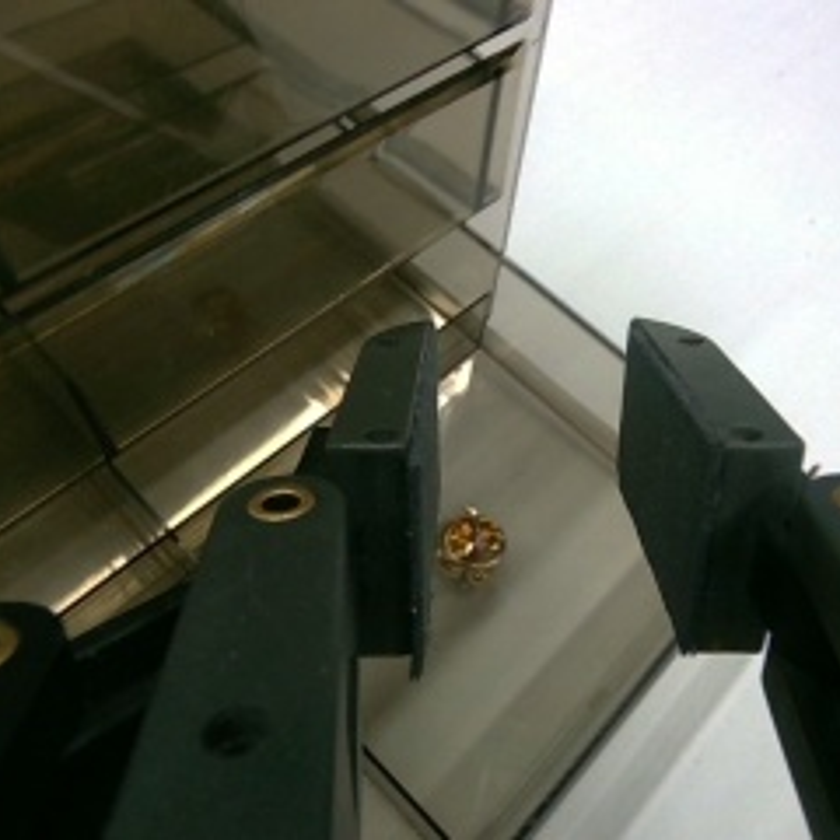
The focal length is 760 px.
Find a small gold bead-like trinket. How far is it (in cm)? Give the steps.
Pixel: (470, 544)
Opposite edges: (446, 572), (495, 522)
Size in the image = sqrt((495 - 446)^2 + (572 - 522)^2) = 70 px
True size: about 1.2 cm
Depth = focal length * true size / size in the image = 760 * 1.2 / 70 = 13.0 cm
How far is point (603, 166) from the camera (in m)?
0.21
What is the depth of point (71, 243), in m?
0.08
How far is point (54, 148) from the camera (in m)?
0.07
